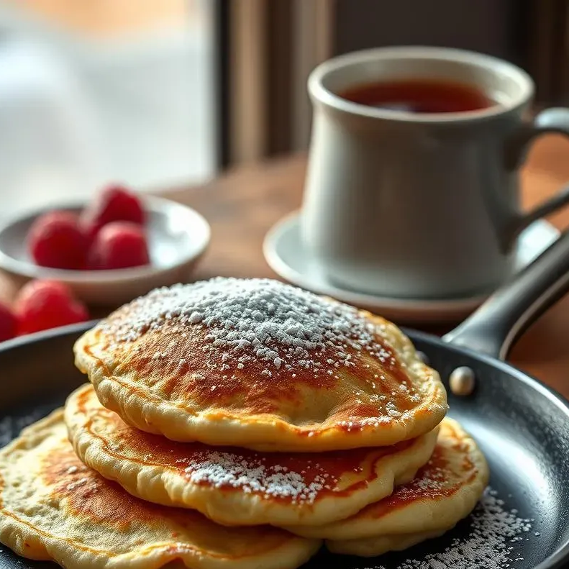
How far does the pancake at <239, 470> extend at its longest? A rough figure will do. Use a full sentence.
The real-world length of the pancake at <239, 470> comes to approximately 10 cm.

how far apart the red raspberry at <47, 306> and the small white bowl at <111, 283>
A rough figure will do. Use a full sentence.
The vector from the red raspberry at <47, 306> to the small white bowl at <111, 283> has a length of 4 cm.

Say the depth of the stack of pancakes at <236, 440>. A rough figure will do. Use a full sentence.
The z-distance from the camera to the stack of pancakes at <236, 440> is 47 cm.

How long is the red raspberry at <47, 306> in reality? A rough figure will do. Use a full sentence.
The longest visible dimension of the red raspberry at <47, 306> is 3 cm.

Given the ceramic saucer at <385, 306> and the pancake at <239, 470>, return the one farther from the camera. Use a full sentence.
Given the ceramic saucer at <385, 306> and the pancake at <239, 470>, the farther one from the lens is the ceramic saucer.

